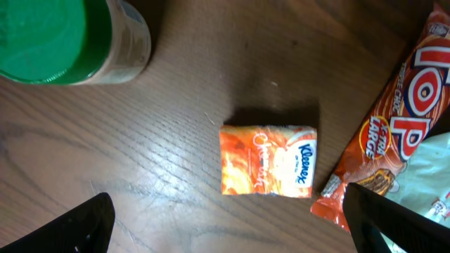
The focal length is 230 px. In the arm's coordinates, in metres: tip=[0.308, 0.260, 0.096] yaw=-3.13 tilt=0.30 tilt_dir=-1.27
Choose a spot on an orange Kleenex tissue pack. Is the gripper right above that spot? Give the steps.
Orange Kleenex tissue pack: pixel (269, 152)
Spot straight below the gripper: (232, 158)
Error right in the picture ≈ 0.027 m
Error up in the picture ≈ 0.006 m
Picture right, in the arm's axes = (cos(yaw), sin(yaw)) = (cos(-3.13), sin(-3.13)) = (-1.000, -0.012)
Picture up, in the arm's axes = (-sin(yaw), cos(yaw)) = (0.012, -1.000)
Move = error right * picture right + error up * picture up = 0.027 * (-1.000, -0.012) + 0.006 * (0.012, -1.000) = (-0.027, -0.006) m
Goal = tip + move = (0.308, 0.260) + (-0.027, -0.006) = (0.281, 0.254) m
Distance to move = sqrt((-0.027)^2 + (-0.006)^2) = 0.028 m
Lined up (within 0.02 m)? 0.028 >= 0.02, so no
